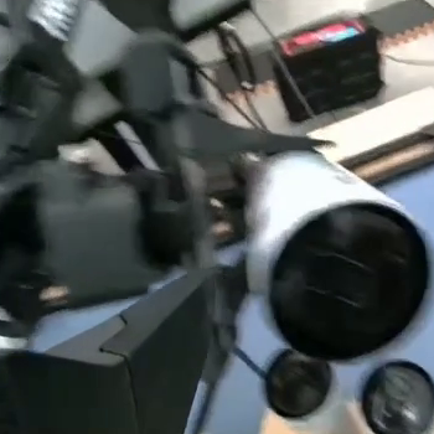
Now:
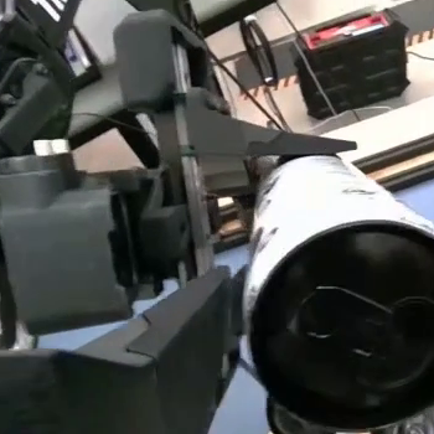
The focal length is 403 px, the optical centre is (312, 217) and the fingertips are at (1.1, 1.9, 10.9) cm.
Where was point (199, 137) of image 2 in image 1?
[201, 140]
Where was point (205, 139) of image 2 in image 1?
[207, 142]
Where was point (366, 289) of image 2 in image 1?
[353, 254]
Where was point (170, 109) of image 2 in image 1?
[168, 117]
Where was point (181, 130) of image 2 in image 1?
[182, 135]
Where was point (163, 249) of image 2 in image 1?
[171, 239]
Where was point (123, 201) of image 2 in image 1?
[138, 197]
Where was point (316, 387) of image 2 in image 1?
[316, 332]
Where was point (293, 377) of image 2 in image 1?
[299, 325]
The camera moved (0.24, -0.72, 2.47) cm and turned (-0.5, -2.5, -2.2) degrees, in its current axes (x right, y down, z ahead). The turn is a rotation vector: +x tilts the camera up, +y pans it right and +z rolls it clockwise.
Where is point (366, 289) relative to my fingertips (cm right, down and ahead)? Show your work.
Match in image 1: (353, 254)
Lens distortion: small
With the camera's turn undone = (353, 254) rotated by (0.5, 2.5, 2.2) degrees = (369, 253)
Parallax in y = 253 - 289 = -36 px
Pixels from centre = 253 - 217 = 36 px
Depth = (focal length * move down - pixels from centre * move ahead) / parallax = (403 * (-0.72) - 36 * 2.47) / (-36) = (-290.16 - 88.92) / (-36) = -379.08 / (-36) = 10.5 cm
Right of the camera = (x - centre x) * depth / focal length = (366 - 312) * 10.5 / 403 = 1.4 cm
Down from the camera = (y - centre y) * depth / focal length = (289 - 217) * 10.5 / 403 = 1.9 cm
From the fingertips = (right, down, depth) - fingertips = (1.4, 1.9, 10.5) - (1.1, 1.9, 10.9) = (0.3, 0.0, -0.4) cm
Between the fingers? yes
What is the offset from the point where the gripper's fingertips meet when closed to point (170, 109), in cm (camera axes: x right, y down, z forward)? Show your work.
Match in image 1: (168, 117)
Lens distortion: small
With the camera's turn undone = (168, 117) rotated by (0.5, 2.5, 2.2) degrees = (191, 110)
Parallax in x = 191 - 170 = 21 px
Pixels from centre = 191 - 312 = -121 px
Depth = (focal length * move right - pixels from centre * move ahead) / parallax = (403 * 0.24 - (-121) * 2.47) / 21 = (96.72 - (-298.87)) / 21 = 395.59 / 21 = 18.8 cm
Right of the camera = (x - centre x) * depth / focal length = (170 - 312) * 18.8 / 403 = -6.6 cm
Down from the camera = (y - centre y) * depth / focal length = (109 - 217) * 18.8 / 403 = -5.0 cm
From the fingertips = (right, down, depth) - fingertips = (-6.6, -5.0, 18.8) - (1.1, 1.9, 10.9) = (-7.7, -6.9, 7.9) cm
Between the fingers? no
